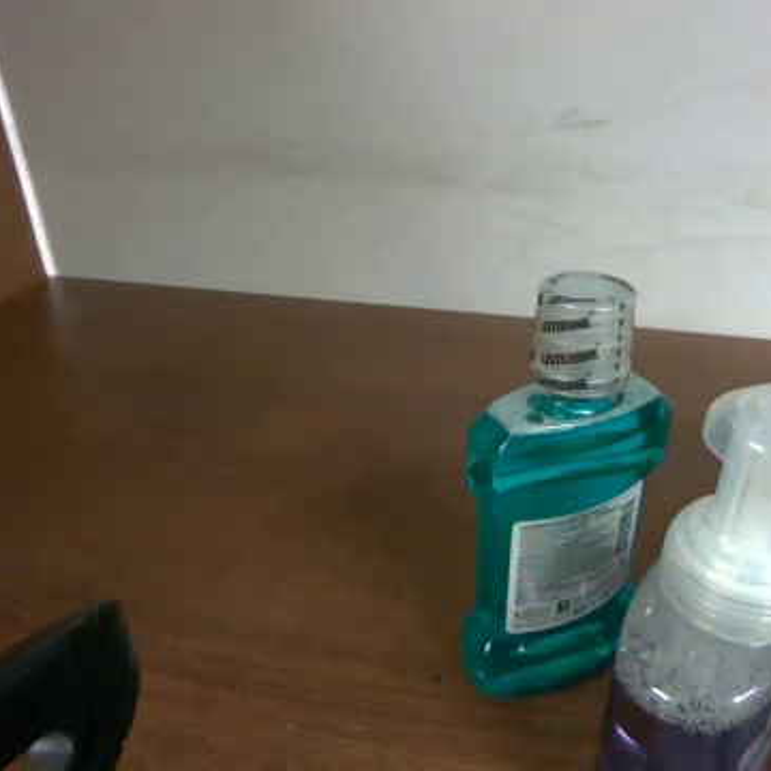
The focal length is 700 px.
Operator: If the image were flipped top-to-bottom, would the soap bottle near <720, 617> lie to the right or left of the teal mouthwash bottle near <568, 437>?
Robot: right
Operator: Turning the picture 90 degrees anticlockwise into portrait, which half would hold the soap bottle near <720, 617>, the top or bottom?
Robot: top
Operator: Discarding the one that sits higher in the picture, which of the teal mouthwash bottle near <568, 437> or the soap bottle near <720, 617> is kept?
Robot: the soap bottle
